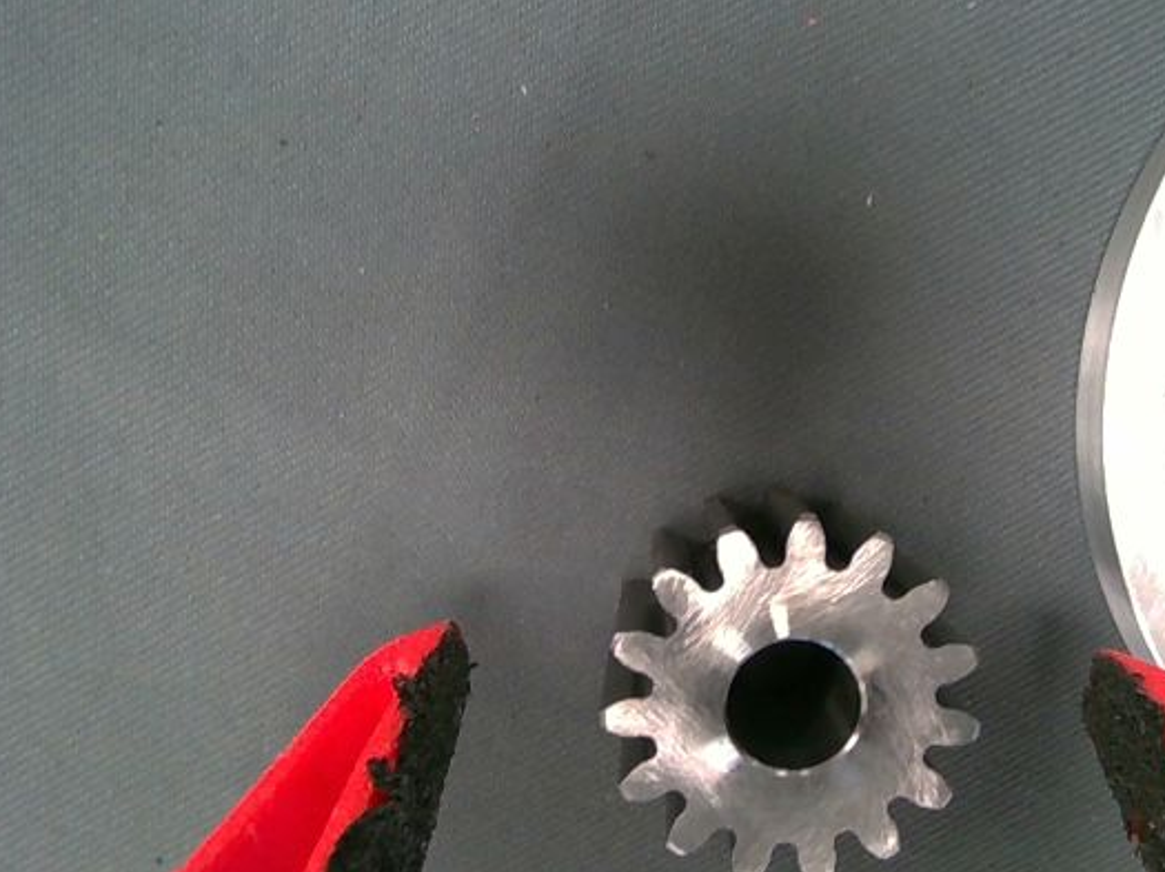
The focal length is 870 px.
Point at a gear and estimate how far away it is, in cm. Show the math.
Pixel: (788, 717)
Edge pixels: (791, 531), (791, 844)
Span in pixels = 844 - 531 = 313 px
Actual span ≈ 3.4 cm
Depth = focal length * actual span / span in pixels = 870 * 3.4 / 313 = 9.5 cm
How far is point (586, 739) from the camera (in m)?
0.118
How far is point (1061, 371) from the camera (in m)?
0.118
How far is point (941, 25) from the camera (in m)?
0.113
